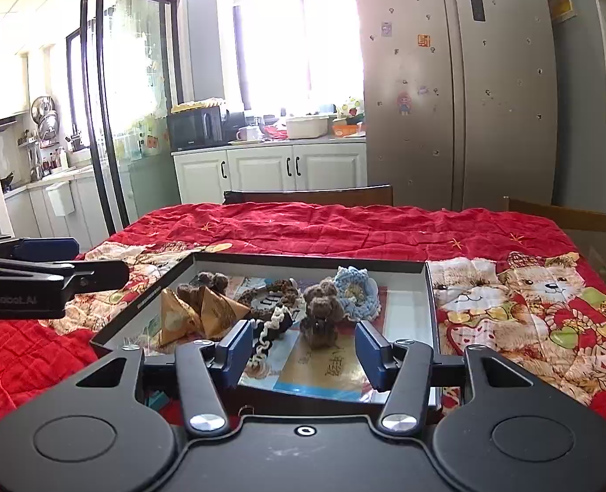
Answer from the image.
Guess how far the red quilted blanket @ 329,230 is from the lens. It's 56.0 cm away.
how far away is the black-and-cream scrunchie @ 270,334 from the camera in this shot It's 28.0 cm away.
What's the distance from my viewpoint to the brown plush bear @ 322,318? 28.8 cm.
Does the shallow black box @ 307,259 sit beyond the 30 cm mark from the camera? yes
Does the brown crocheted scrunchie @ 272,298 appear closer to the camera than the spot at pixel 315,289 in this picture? no
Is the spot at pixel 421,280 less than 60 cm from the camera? yes
